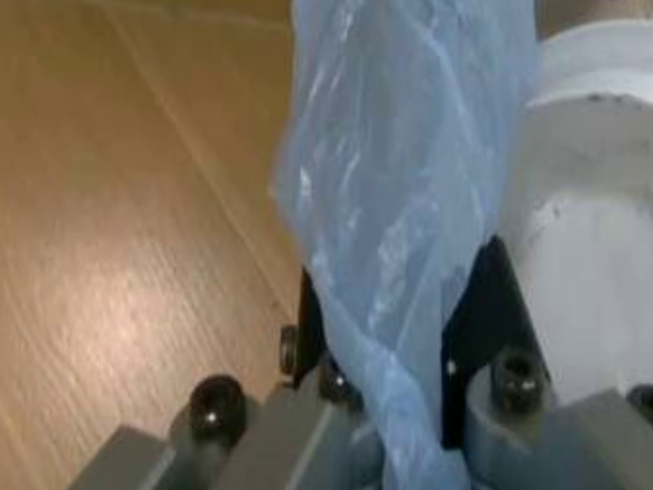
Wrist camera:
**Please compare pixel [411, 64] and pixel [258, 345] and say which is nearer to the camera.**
The nearer one is pixel [411, 64].

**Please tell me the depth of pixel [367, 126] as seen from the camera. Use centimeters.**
I'd say 9.0 cm.

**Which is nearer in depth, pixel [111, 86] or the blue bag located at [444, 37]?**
Pretty sure it's the blue bag located at [444, 37].

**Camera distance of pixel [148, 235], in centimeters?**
Roughly 35.8 cm from the viewpoint.

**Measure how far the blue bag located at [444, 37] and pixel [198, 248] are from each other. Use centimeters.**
roughly 28.2 cm

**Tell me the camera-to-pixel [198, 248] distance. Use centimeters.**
Maybe 35.7 cm.

